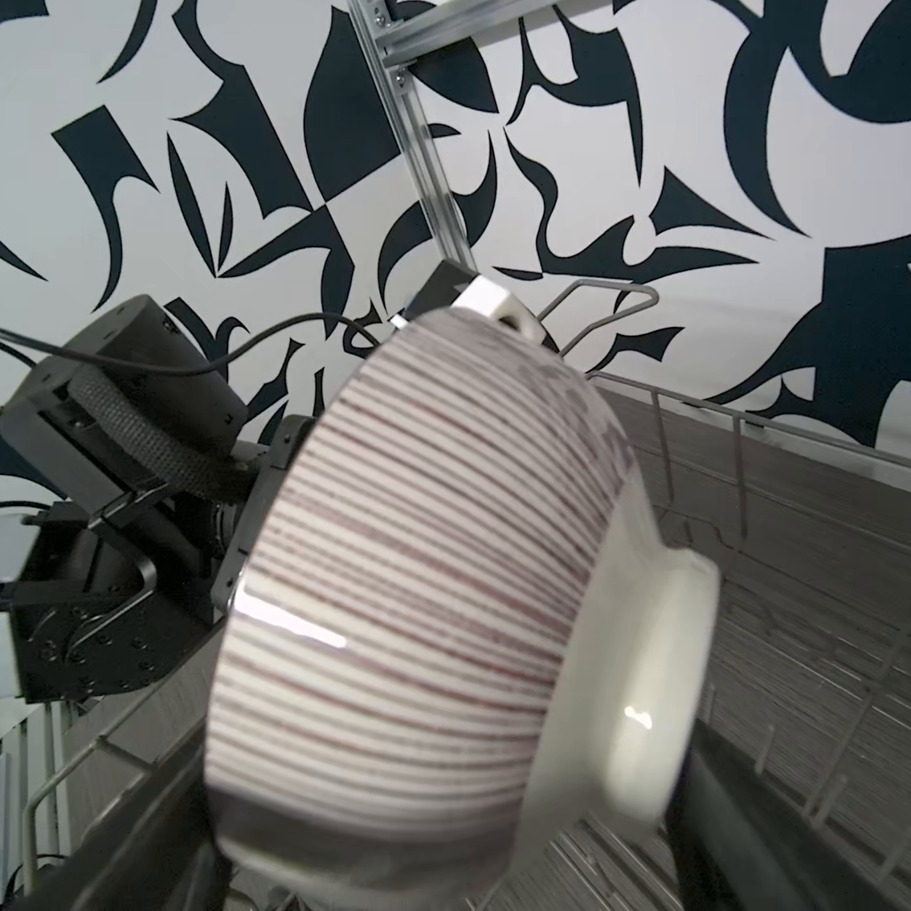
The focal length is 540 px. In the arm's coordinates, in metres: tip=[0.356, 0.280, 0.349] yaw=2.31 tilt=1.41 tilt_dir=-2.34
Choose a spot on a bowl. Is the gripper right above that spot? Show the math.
Bowl: at (430, 572)
Where the gripper would land: below the picture
Gap right in the picture ≈ 0.011 m
Gap up in the picture ≈ -0.001 m
Picture right, in the arm's axes = (cos(yaw), sin(yaw)) = (cos(2.31), sin(2.31)) = (-0.674, 0.739)
Picture up, in the arm's axes = (-sin(yaw), cos(yaw)) = (-0.739, -0.674)
Move = gap right * picture right + gap up * picture up = 0.011 * (-0.674, 0.739) + (-0.001) * (-0.739, -0.674) = (-0.007, 0.009) m
Goal = tip + move = (0.356, 0.280) + (-0.007, 0.009) = (0.349, 0.289) m
Length of the move = sqrt((-0.007)^2 + 0.009^2) = 0.011 m
Lined up (within 0.02 m)? 0.011 < 0.02, so yes
